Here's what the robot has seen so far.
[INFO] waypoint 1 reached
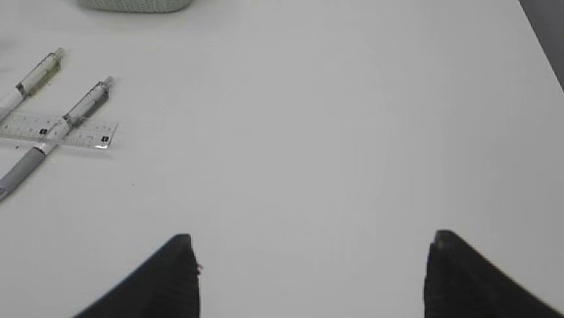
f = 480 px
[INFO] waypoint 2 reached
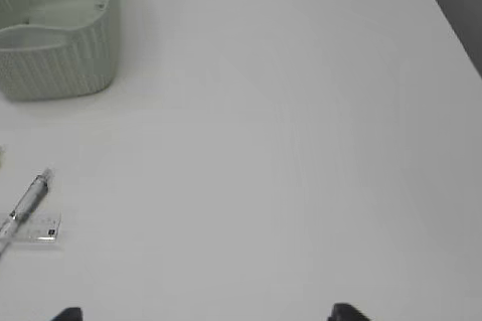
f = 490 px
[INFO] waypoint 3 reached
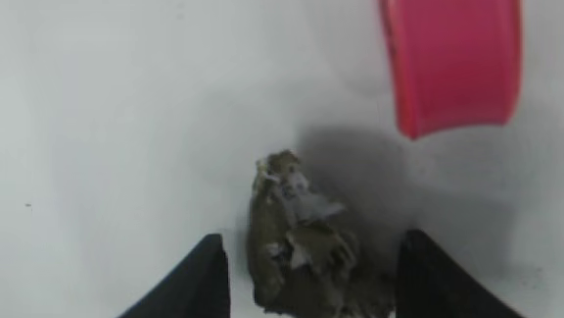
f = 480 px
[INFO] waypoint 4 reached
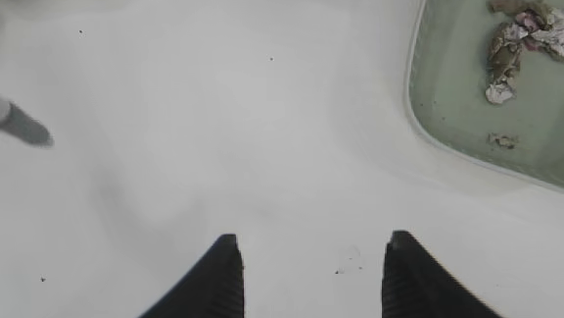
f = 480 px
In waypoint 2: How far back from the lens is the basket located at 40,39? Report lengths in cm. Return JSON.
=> {"estimate_cm": 46.8}
